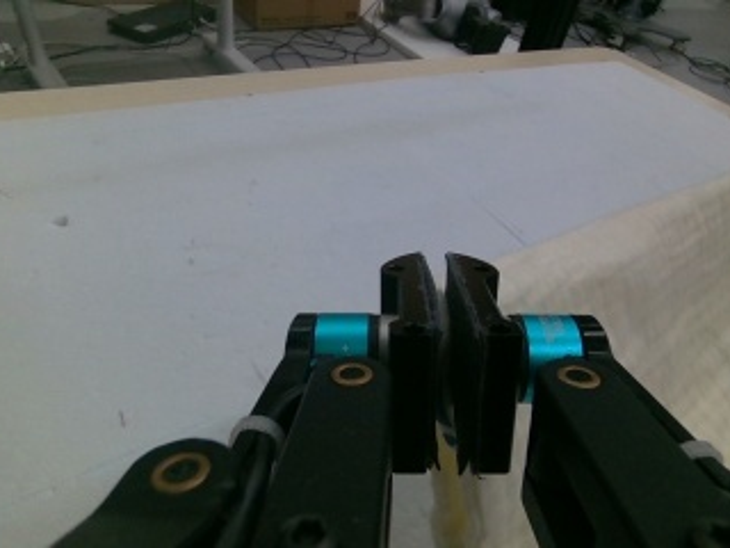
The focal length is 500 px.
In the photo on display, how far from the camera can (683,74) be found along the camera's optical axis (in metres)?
2.64

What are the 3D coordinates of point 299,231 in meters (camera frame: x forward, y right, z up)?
(0.230, -0.030, 0.019)

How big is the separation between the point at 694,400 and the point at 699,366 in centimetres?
1.6

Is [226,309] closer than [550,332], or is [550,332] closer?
[550,332]

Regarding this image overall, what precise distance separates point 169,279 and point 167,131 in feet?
0.38

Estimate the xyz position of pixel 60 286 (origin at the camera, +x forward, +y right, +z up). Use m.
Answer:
(0.188, -0.113, -0.005)

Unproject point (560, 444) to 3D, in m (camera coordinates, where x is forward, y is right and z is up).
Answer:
(0.063, 0.025, -0.022)

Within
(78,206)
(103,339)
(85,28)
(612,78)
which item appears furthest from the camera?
(85,28)

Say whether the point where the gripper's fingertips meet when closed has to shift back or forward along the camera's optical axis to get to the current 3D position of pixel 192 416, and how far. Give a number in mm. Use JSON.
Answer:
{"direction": "forward", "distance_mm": 45}

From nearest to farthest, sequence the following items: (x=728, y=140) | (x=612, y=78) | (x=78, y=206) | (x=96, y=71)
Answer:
(x=78, y=206) < (x=728, y=140) < (x=612, y=78) < (x=96, y=71)

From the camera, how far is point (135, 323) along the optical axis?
0.18 metres

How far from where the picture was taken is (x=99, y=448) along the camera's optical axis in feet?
0.48

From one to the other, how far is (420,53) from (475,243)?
2125 mm

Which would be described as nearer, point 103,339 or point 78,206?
point 103,339

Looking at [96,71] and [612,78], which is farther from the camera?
[96,71]

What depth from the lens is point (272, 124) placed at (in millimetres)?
298

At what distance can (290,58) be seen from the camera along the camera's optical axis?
1.99 meters

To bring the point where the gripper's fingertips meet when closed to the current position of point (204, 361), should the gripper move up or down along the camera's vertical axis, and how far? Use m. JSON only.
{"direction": "down", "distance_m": 0.023}

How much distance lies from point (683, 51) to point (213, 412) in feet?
12.29

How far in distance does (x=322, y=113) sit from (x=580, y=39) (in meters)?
3.07

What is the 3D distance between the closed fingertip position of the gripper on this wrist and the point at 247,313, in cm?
9.7

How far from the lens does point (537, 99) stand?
386 millimetres

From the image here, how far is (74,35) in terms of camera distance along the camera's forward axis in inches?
72.43

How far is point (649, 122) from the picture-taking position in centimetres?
38.7

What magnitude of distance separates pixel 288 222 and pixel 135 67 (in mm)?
1812

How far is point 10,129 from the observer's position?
257 millimetres

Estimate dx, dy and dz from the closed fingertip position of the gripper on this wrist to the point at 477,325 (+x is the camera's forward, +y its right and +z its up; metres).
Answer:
(-0.034, 0.004, -0.001)
